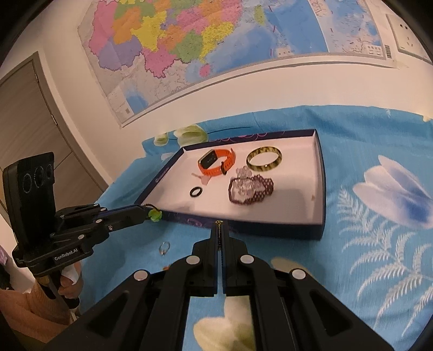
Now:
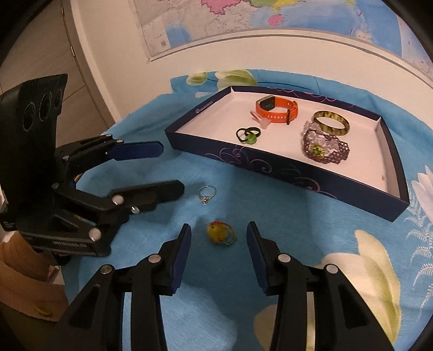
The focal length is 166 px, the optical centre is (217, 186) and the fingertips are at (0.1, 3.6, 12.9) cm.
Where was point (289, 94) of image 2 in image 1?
[228, 142]
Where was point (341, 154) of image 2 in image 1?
[265, 191]
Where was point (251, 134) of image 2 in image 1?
[194, 194]
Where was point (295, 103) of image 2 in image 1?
[231, 151]
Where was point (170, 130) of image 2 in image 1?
[137, 203]
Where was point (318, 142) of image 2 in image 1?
[241, 189]
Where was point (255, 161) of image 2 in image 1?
[189, 220]
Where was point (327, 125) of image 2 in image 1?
[256, 165]
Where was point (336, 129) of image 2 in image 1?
[264, 165]
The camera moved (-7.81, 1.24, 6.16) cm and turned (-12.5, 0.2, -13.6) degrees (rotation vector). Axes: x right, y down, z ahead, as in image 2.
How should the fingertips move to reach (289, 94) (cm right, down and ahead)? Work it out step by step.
Same point in image 1: (228, 142)
Lens distortion: too large to triangulate
Estimated depth ≈ 24.0 cm
Right of the camera ≈ 12.8 cm
Down from the camera ≈ -16.3 cm
From the fingertips = (right, down, depth) − fingertips = (12.8, -16.3, 24.0) − (0.1, 3.6, 12.9) = (12.7, -19.9, 11.1) cm
Between the fingers? no
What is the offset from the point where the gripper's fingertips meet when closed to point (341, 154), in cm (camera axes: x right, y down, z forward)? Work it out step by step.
Same point in image 1: (265, 191)
Lens distortion: too large to triangulate
Estimated depth ≈ 14.9 cm
Right of the camera ≈ 14.3 cm
Down from the camera ≈ -3.7 cm
From the fingertips = (right, down, depth) − fingertips = (14.3, -3.7, 14.9) − (0.1, 3.6, 12.9) = (14.2, -7.3, 2.0) cm
Between the fingers? no
